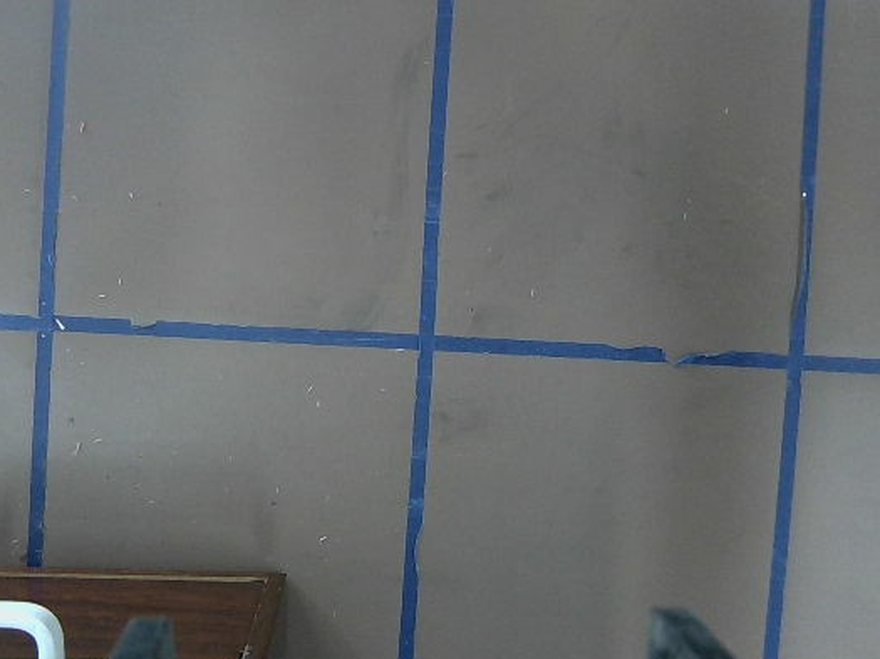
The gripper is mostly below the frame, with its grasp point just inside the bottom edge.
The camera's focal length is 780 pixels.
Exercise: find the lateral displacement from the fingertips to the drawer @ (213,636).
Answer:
Left 8.5 cm
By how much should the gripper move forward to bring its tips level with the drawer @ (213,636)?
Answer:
Approximately 24.1 cm
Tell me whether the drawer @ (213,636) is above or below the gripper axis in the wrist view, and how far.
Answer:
Down 11.9 cm
